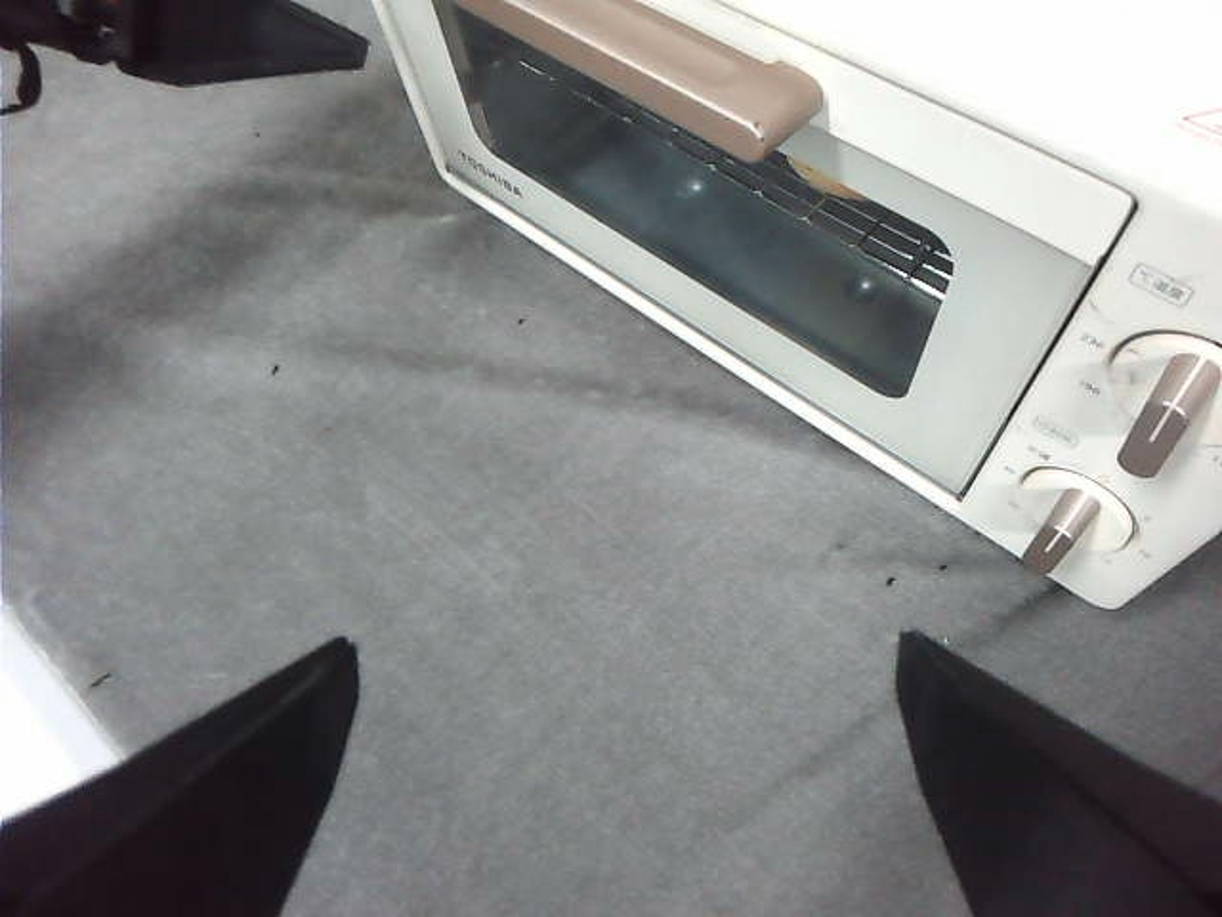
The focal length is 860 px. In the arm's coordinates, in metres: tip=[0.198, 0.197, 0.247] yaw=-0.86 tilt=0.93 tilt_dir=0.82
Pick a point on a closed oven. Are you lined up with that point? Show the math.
Closed oven: pixel (993, 287)
Where the gripper would land if lowered vertically: (710, 860)
Offset right in the image ≈ 0.091 m
Offset up in the image ≈ 0.126 m
Image right, in the arm's axes = (cos(yaw), sin(yaw)) = (cos(-0.86), sin(-0.86)) = (0.652, -0.758)
Image up, in the arm's axes = (-sin(yaw), cos(yaw)) = (0.758, 0.652)
Move = offset right · image right + offset up · image up = 0.091 · (0.652, -0.758) + 0.126 · (0.758, 0.652) = (0.155, 0.013) m
Target = tip + move = (0.198, 0.197) + (0.155, 0.013) = (0.353, 0.210) m
Length of the move = √(0.155² + 0.013²) = 0.156 m
Lined up (within 0.02 m)? 0.156 ≥ 0.02, so no
